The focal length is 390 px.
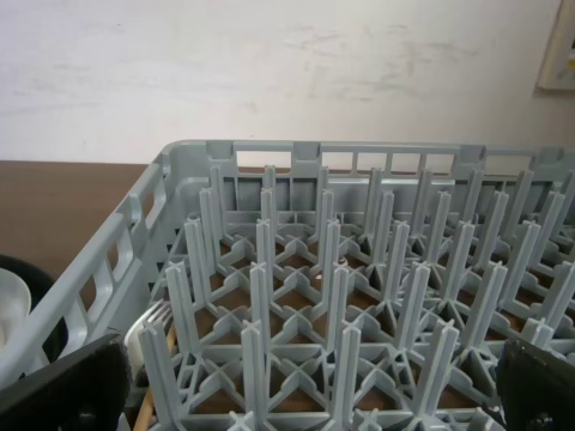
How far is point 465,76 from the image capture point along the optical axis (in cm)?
55.2

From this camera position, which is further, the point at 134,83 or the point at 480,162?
the point at 134,83

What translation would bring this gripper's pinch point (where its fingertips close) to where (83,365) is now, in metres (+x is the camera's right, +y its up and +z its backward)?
(-0.047, 0.005, 0.015)

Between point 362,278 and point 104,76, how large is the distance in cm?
47.5

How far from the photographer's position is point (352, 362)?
22.4 centimetres

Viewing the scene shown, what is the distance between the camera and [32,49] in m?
0.56

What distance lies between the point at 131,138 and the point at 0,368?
496 mm

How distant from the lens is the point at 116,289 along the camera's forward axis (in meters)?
0.28

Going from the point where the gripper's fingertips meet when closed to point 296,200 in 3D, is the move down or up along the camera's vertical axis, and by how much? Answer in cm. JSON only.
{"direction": "up", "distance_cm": 5.2}

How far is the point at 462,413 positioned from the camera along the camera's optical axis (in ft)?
0.80

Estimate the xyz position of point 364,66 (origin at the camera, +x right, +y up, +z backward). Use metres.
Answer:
(0.112, 0.215, -0.553)

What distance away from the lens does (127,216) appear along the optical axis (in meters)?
0.31

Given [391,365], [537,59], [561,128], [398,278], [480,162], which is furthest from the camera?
[561,128]

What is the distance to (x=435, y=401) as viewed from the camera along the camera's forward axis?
23.8 cm

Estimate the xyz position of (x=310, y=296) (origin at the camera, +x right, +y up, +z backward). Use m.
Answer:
(0.022, -0.073, -0.350)

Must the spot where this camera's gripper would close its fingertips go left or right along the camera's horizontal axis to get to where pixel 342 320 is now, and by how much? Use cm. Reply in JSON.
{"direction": "right", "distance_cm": 3.4}

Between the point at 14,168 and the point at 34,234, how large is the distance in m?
0.23

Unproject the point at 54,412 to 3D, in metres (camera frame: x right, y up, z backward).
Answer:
(-0.041, -0.035, -0.072)

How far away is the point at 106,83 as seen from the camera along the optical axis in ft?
1.91

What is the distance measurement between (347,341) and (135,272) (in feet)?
0.59

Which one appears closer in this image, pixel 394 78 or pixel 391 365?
pixel 391 365

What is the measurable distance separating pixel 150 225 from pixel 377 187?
23.7 centimetres

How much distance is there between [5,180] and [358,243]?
52.3 centimetres

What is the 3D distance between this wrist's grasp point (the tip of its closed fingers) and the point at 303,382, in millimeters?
189

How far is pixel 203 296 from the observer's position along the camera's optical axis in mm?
342

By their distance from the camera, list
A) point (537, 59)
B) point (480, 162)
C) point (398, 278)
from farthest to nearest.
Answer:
point (537, 59), point (480, 162), point (398, 278)

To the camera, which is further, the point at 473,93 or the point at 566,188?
the point at 473,93
